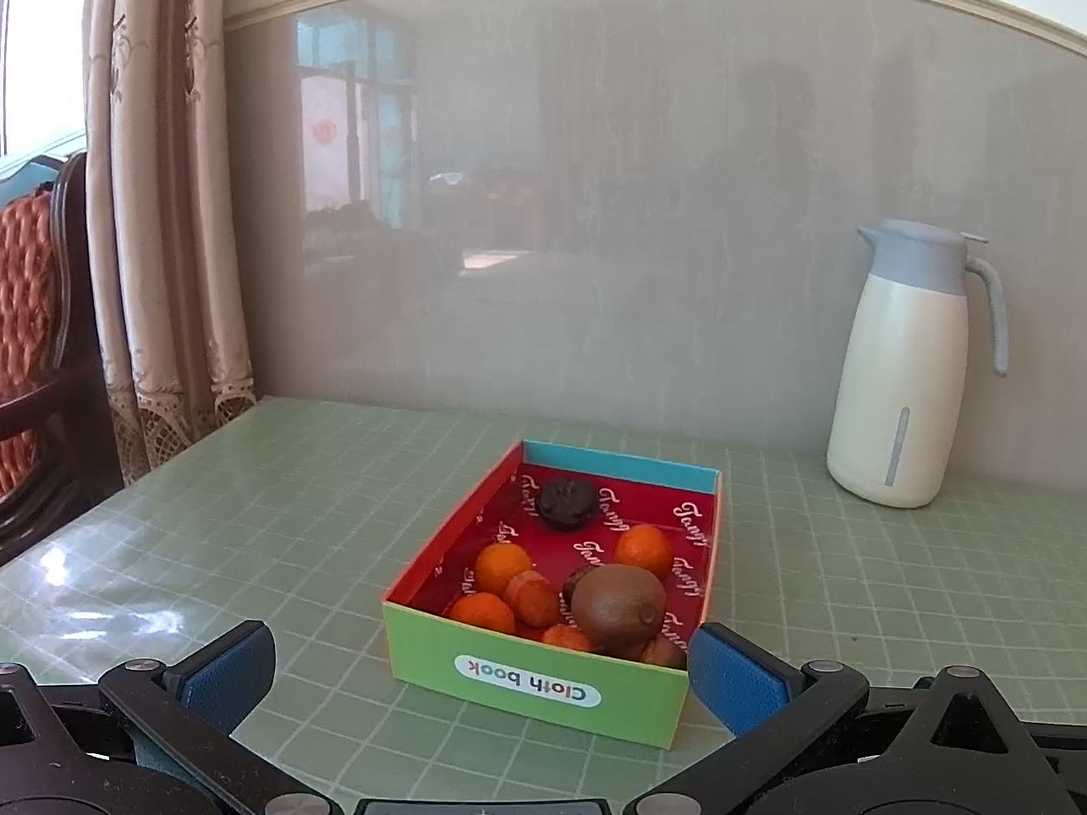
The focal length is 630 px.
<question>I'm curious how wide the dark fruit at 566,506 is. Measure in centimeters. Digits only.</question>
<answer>4</answer>
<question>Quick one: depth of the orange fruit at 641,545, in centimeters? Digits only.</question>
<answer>41</answer>
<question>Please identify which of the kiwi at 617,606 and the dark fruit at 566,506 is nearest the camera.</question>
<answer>kiwi</answer>
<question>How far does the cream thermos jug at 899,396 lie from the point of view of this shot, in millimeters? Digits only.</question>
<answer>468</answer>
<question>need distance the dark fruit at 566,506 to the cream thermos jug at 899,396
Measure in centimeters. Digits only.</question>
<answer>32</answer>
